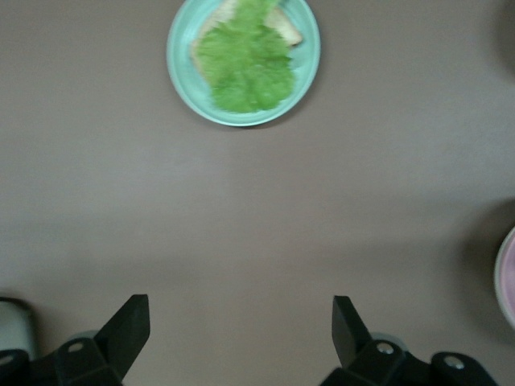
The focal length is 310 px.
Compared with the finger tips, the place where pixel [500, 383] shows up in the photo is lower.
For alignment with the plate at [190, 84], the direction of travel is left.
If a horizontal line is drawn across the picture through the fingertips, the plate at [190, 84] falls above it.
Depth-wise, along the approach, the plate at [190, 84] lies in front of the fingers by 28 cm.
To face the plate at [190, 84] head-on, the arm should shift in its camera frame up.
